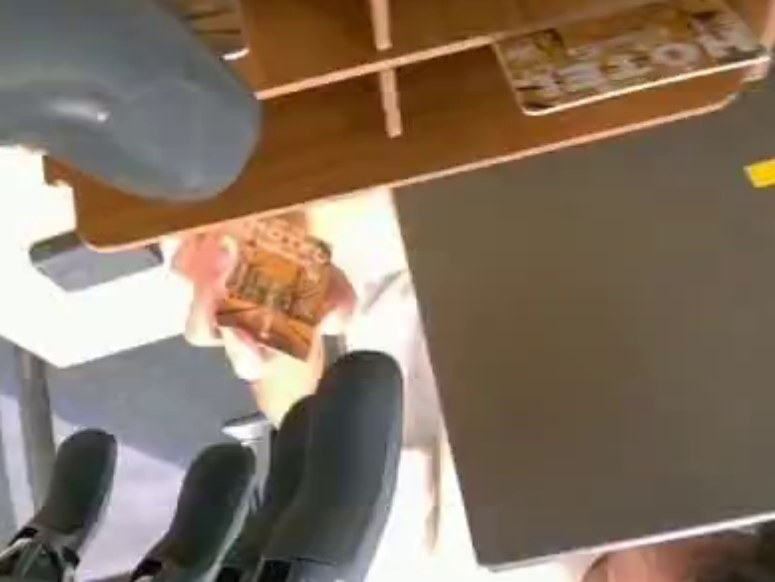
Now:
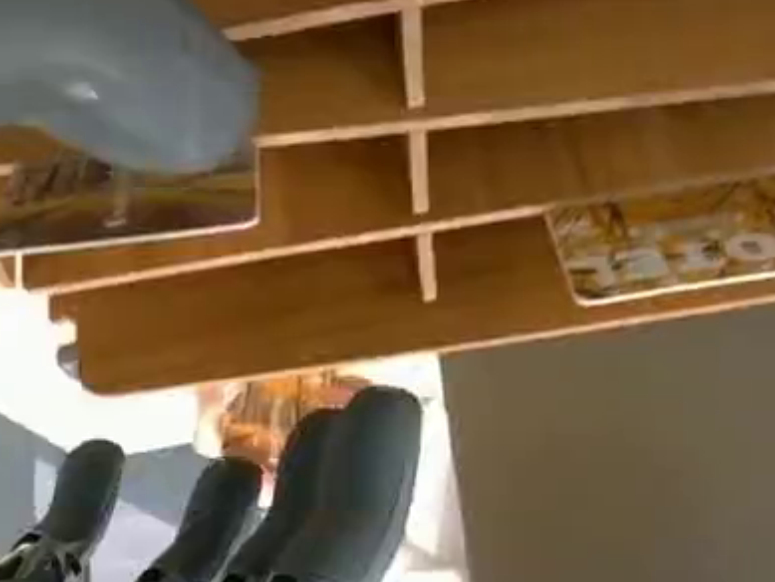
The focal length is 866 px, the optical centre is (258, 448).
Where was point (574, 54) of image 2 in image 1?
out of view
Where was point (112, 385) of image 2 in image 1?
[111, 239]
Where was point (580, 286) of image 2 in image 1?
[527, 99]
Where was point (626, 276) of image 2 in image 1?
[568, 87]
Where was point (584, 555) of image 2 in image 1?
[543, 381]
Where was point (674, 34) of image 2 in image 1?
out of view
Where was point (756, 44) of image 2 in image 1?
out of view
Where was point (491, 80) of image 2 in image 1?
out of view
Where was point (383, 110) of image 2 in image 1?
out of view
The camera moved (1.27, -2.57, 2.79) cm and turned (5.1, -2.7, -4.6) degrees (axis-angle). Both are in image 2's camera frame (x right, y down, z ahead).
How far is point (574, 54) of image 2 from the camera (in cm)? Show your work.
In image 1: out of view, so can't triangulate
Estimated depth ≈ 18.6 cm
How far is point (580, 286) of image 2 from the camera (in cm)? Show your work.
In image 1: (527, 99)
Lens distortion: small
Without the rotation = (527, 99) rotated by (-5.1, 2.7, 4.6) degrees = (587, 204)
Disparity in y = 204 − 286 = -82 px
Pixels from centre = 204 − 448 = -244 px
Depth = (focal length × move down − pixels from centre × move ahead) / disparity = (866 × (-2.57) − (-244) × 2.79) / (-82) = (-2225.62 − (-680.76)) / (-82) = -1544.86 / (-82) = 18.8 cm
